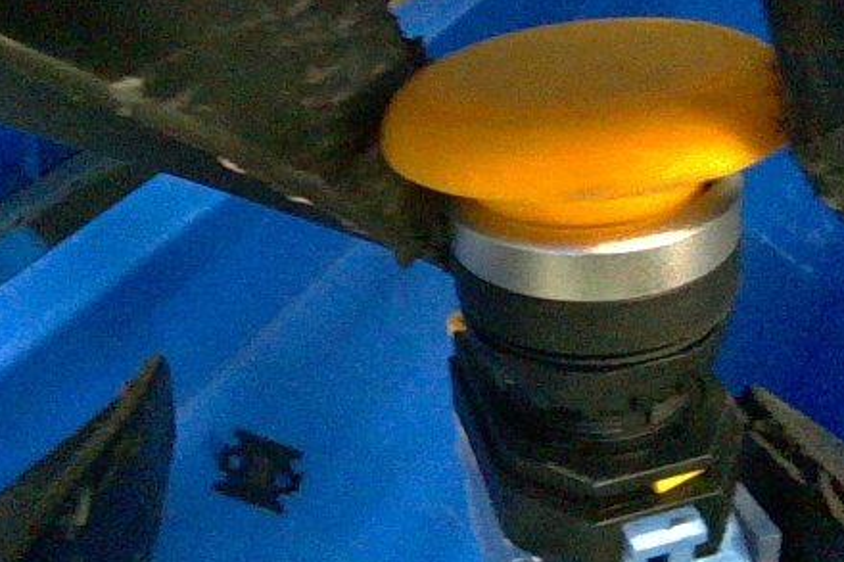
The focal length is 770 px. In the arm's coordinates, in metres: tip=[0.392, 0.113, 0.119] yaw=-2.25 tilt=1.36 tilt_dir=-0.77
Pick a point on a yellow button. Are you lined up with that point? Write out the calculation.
Yellow button: pixel (586, 119)
Going straight down, the gripper lands at: (443, 407)
Offset right in the picture ≈ -0.014 m, after correcting for the viewing angle (in raw pixels, the point is right of the landing spot)
Offset up in the picture ≈ -0.007 m, after correcting for the viewing angle (in raw pixels, the point is above the landing spot)
Picture right, in the arm's axes = (cos(yaw), sin(yaw)) = (cos(-2.25), sin(-2.25)) = (-0.628, -0.778)
Picture up, in the arm's axes = (-sin(yaw), cos(yaw)) = (0.778, -0.628)
Move = offset right × picture right + offset up × picture up = -0.014 × (-0.628, -0.778) + (-0.007) × (0.778, -0.628) = (0.003, 0.015) m
New position = tip + move = (0.392, 0.113) + (0.003, 0.015) = (0.395, 0.128) m
Distance to move = √(0.003² + 0.015²) = 0.015 m
Lined up (within 0.02 m)? 0.015 < 0.02, so yes
